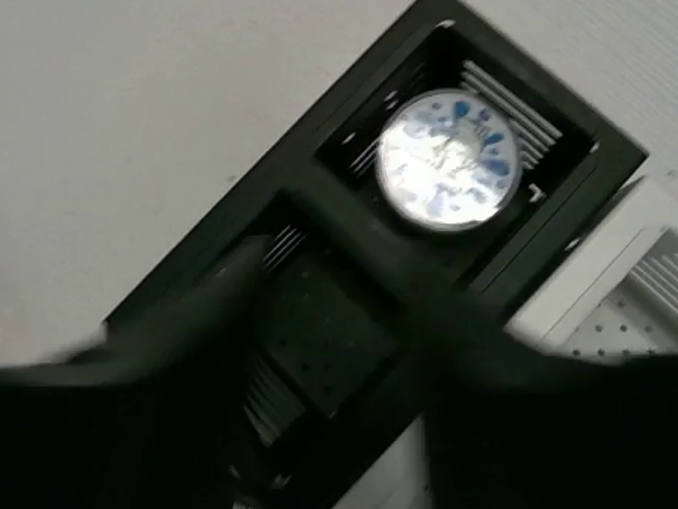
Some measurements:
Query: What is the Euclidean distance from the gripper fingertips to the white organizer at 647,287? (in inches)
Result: 7.6
